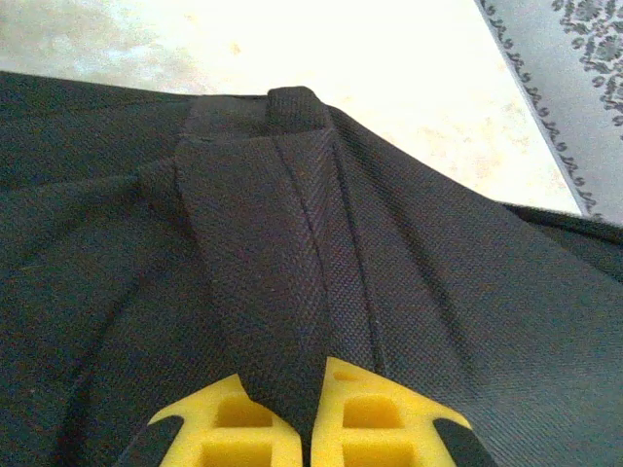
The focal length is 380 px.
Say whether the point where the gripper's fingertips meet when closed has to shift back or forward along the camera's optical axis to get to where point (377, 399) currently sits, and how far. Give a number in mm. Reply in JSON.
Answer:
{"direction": "back", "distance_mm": 22}

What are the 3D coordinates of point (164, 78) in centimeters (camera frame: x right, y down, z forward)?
(-12.2, -13.9, 33.3)

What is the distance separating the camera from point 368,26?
1.432 ft

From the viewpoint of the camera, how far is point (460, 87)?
47.1cm

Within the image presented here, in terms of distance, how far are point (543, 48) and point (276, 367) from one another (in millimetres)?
663

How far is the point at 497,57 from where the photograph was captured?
1.678 feet

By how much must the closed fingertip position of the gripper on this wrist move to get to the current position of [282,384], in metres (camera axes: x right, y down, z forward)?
(-0.005, -0.007, -0.024)

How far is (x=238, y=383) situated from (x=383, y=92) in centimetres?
40.6

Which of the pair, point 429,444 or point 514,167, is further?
point 514,167

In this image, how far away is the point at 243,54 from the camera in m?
0.367

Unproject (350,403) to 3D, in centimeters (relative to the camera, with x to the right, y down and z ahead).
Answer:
(0.9, 3.1, 7.2)

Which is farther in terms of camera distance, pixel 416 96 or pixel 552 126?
pixel 552 126

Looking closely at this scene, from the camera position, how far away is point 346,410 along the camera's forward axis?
0.070 meters

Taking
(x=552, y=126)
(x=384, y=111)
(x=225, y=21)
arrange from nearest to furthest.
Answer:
(x=225, y=21) < (x=384, y=111) < (x=552, y=126)

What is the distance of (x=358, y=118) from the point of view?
15.77 inches

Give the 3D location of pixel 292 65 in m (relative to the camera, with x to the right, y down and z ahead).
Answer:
(-0.013, -0.173, 0.385)

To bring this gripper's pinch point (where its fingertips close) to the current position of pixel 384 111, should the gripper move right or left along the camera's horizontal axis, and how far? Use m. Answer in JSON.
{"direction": "right", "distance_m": 0.085}

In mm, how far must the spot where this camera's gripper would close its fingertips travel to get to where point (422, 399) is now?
31

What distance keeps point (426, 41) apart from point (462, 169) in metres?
0.169

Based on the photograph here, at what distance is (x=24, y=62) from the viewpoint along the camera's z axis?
293mm

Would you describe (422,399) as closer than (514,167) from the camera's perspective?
Yes

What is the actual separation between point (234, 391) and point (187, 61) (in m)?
0.342

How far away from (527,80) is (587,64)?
8.2cm

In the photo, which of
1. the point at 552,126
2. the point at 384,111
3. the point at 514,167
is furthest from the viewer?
the point at 552,126

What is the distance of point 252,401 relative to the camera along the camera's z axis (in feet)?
0.237

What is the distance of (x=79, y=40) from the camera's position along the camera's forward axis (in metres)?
0.313
